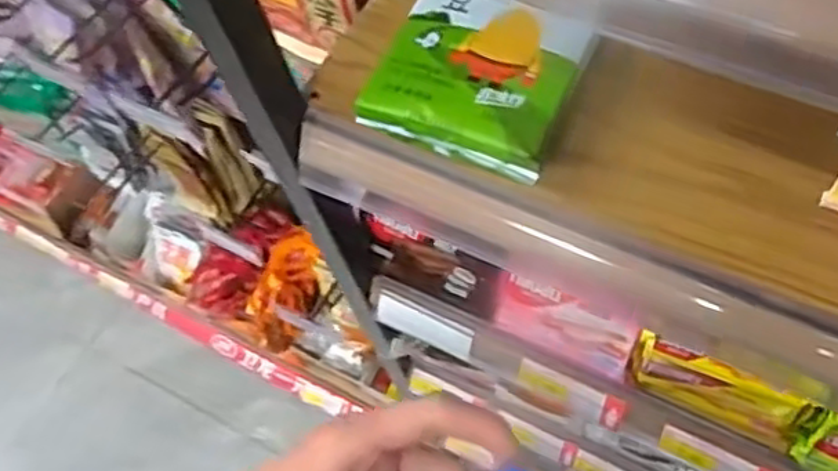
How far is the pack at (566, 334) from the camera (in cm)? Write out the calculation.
Edge pixels: (496, 295), (632, 354)
True span ≈ 12.1 cm
Span in the image = √((632 − 496)² + (354 − 295)²) = 148 px
Focal length ≈ 820 px
Distance from the camera = focal length × true span / span in the image = 820 × 12.1 / 148 = 67.0 cm
